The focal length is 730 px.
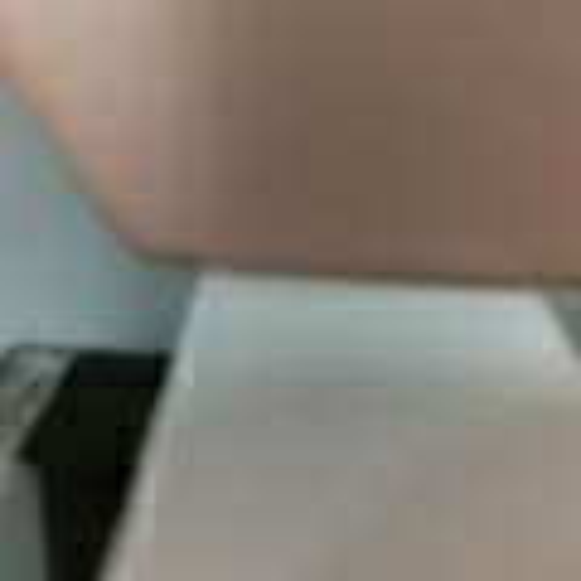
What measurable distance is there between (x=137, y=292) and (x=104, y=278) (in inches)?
0.49

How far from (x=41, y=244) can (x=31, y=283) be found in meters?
0.015

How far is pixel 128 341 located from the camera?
0.270 metres

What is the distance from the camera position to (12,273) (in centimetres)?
25.6

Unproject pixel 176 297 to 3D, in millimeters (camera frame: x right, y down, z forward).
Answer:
(-50, -6, 265)

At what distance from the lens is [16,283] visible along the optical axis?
258mm

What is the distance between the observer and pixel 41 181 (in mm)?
244

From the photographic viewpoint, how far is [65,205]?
24.8cm

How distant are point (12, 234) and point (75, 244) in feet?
0.067

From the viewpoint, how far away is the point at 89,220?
251 mm

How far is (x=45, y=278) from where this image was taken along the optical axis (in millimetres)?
258

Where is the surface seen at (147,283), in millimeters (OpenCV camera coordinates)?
(-59, -11, 262)

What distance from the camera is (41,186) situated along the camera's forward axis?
0.245 metres

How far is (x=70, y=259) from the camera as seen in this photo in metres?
0.256

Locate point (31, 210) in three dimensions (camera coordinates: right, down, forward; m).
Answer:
(-0.095, -0.034, 0.248)
